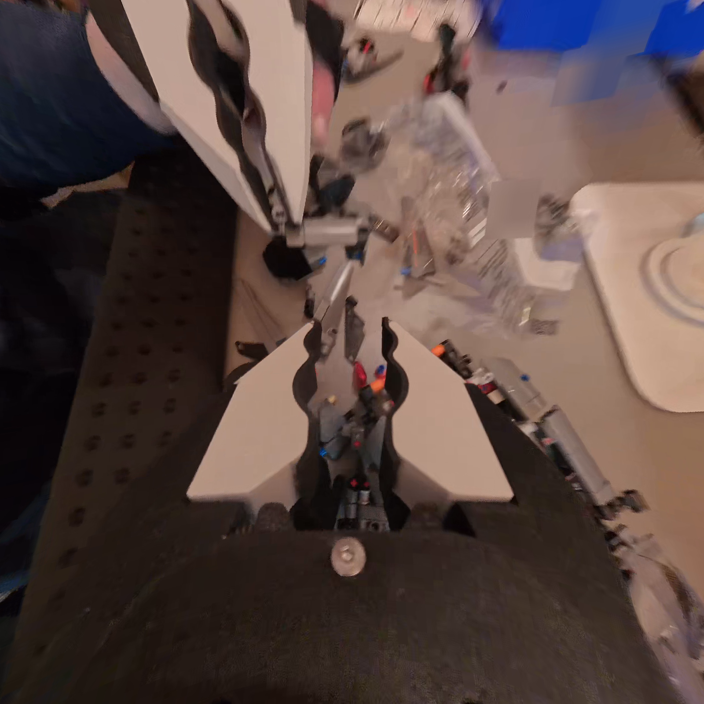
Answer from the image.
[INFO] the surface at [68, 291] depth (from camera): 333mm
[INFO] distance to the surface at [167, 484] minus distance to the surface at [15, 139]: -174mm
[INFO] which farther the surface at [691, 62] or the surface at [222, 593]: the surface at [691, 62]
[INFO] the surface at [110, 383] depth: 208mm
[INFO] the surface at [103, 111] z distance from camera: 224mm
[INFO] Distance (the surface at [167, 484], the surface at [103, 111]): 303mm
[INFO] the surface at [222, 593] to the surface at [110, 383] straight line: 223mm
